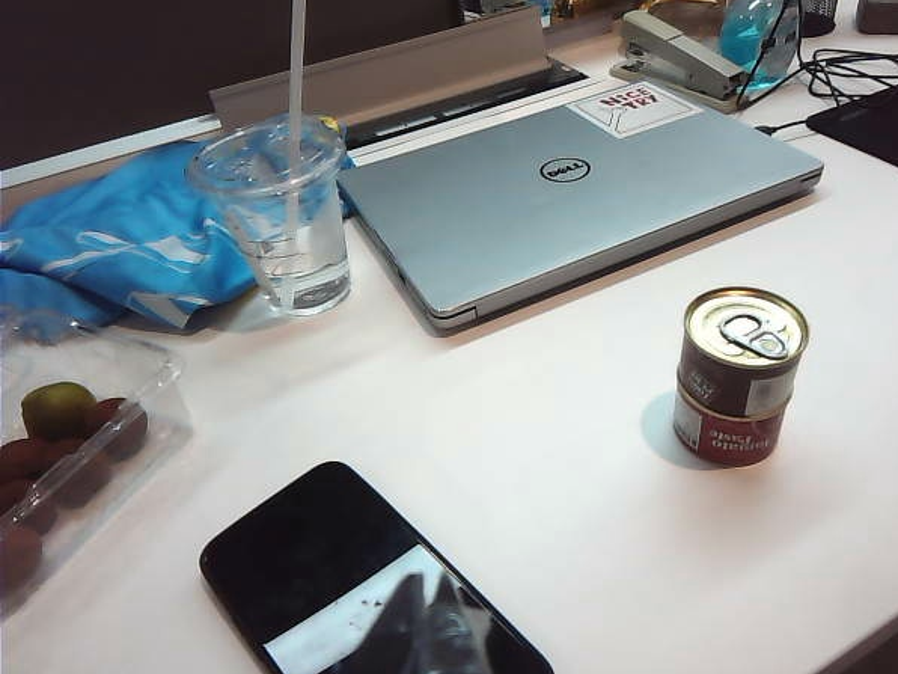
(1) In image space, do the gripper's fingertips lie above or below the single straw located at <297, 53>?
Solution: below
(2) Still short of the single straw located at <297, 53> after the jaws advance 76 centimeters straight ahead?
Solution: no
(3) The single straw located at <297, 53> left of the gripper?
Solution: yes
